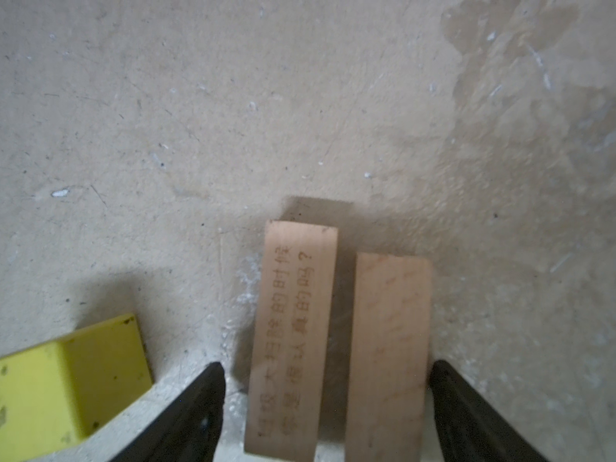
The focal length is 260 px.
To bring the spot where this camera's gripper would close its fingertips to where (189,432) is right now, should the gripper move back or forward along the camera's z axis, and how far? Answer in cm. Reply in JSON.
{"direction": "back", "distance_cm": 1.7}

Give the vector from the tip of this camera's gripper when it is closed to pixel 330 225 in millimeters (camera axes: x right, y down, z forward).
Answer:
(3, -52, 6)

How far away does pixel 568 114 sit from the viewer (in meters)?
0.089

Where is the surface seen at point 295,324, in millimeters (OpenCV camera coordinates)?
(-4, 29, 89)

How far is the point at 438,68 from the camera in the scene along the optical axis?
0.312 ft

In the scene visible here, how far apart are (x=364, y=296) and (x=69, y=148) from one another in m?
0.132

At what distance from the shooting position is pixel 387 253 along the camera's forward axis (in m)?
0.098

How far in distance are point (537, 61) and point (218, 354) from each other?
16.0 centimetres

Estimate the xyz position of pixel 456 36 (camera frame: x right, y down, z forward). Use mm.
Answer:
(56, -69, 94)

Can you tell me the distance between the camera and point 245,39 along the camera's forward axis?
10.5 centimetres

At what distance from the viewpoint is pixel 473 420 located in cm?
6.3

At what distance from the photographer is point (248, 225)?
0.105 meters

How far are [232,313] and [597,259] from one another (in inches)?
5.43

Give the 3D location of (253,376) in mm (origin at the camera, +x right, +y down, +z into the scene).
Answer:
(-18, 47, 91)

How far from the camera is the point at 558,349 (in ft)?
0.293

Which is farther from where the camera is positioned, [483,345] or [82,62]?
[82,62]

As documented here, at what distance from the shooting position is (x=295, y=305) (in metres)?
0.088

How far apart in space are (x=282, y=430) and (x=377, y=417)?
0.107 ft

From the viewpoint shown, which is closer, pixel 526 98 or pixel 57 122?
pixel 526 98

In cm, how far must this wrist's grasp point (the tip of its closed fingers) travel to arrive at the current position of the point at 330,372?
0.8

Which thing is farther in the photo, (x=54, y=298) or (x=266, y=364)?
(x=54, y=298)

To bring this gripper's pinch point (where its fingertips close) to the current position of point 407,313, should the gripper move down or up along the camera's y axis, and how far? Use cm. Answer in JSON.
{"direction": "up", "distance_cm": 2.5}

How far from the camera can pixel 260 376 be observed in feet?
0.297

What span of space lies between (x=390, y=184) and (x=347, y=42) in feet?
0.179

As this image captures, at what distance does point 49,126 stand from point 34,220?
0.037 meters
